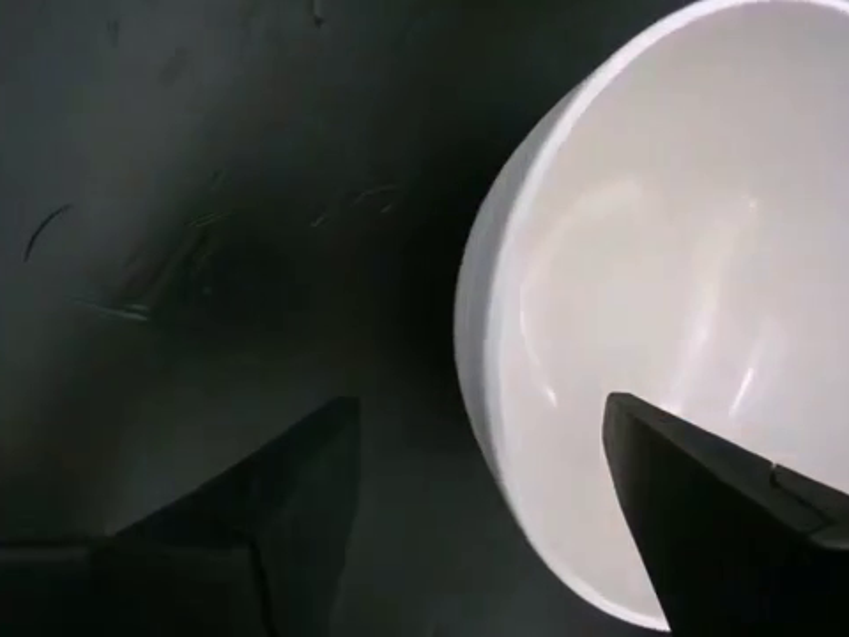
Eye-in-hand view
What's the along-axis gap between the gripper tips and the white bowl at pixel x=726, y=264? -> 86 millimetres
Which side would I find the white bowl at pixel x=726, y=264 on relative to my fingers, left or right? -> right
